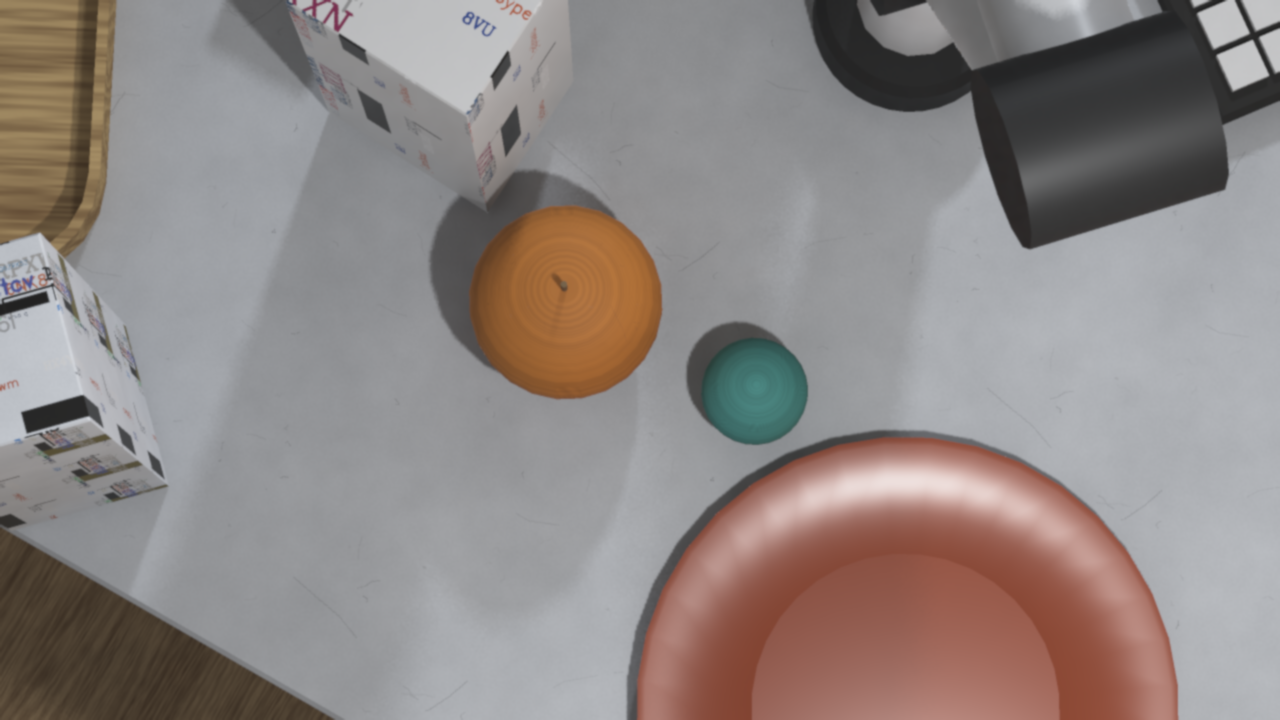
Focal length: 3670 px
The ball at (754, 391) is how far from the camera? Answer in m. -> 1.44 metres.
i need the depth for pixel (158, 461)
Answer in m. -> 1.47 metres.
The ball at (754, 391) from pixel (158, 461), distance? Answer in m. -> 0.24 metres.
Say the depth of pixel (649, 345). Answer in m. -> 1.45 metres.
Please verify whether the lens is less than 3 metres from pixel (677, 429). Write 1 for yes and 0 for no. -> 1
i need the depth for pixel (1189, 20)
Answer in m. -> 1.50 metres.
